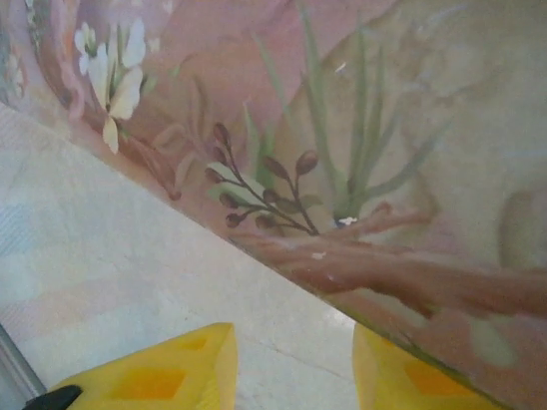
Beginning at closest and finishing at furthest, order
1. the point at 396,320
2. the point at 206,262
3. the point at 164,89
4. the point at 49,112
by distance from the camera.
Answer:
1. the point at 396,320
2. the point at 164,89
3. the point at 49,112
4. the point at 206,262

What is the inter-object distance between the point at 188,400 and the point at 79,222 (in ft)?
1.028

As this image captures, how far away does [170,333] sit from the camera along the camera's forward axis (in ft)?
0.872

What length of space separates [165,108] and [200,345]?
1.96 inches

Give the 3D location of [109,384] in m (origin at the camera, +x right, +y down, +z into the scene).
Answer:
(-0.027, 0.030, 0.067)

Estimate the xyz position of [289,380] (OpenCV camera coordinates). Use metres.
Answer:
(0.008, 0.087, 0.196)

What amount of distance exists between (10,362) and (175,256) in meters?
0.485

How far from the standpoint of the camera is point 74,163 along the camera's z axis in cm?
32.5

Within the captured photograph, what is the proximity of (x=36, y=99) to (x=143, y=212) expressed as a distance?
14.1 cm

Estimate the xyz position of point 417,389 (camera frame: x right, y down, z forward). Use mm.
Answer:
(24, 30, 63)

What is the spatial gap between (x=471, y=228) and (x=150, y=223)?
0.236m

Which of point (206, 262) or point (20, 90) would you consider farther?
point (206, 262)

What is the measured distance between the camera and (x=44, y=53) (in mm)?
120

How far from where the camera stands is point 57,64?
0.115 metres

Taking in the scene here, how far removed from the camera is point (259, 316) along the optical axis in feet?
0.668

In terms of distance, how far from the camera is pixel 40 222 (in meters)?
0.400

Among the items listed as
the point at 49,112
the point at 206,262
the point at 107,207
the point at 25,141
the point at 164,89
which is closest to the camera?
the point at 164,89

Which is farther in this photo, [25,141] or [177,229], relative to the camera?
[25,141]

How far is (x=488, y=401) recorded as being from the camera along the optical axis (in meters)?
0.057

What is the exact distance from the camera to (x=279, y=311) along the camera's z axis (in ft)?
0.632

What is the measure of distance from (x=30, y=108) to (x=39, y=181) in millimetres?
289

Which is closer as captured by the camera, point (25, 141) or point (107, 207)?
point (107, 207)

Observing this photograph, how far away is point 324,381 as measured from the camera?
181 mm
